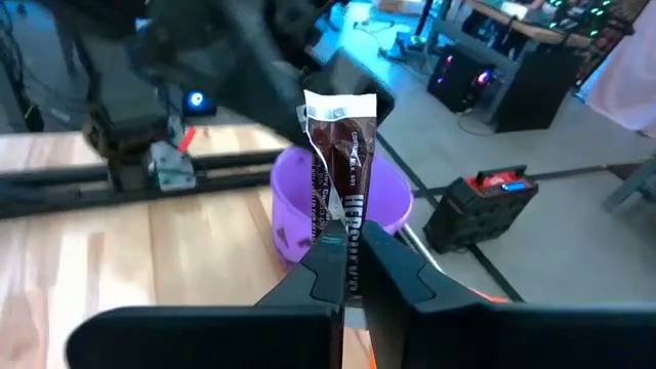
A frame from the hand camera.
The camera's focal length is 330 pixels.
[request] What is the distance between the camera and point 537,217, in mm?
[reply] 2161 millimeters or so.
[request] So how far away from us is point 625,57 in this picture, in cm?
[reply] It's roughly 353.2 centimeters from the lens.
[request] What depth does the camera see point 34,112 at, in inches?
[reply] That's 52.2 inches.
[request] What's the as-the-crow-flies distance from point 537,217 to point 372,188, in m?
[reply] 2.132 meters
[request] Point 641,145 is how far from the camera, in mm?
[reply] It's 3605 millimeters away.
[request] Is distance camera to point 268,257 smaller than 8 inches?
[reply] No
